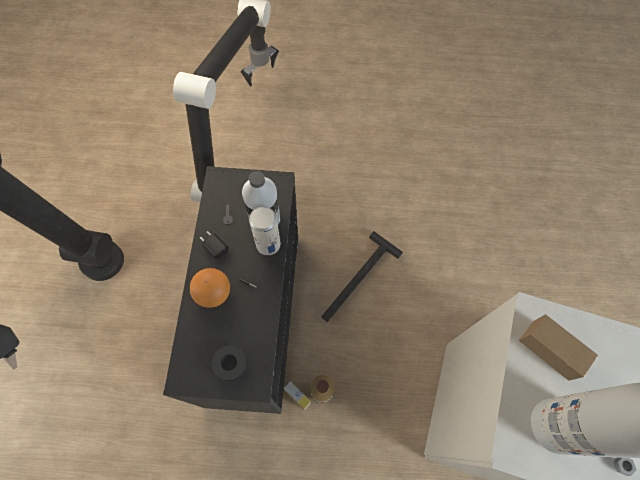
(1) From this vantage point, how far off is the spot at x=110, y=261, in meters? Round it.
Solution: 1.4
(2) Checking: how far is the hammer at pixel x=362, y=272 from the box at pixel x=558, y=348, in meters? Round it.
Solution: 0.7
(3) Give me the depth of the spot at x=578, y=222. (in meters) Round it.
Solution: 1.5
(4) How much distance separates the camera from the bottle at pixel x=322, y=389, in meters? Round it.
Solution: 1.2
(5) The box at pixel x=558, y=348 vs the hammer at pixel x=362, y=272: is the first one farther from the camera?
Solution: No
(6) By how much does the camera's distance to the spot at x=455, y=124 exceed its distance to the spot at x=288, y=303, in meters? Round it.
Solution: 0.3
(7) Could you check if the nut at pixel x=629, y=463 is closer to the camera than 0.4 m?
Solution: No
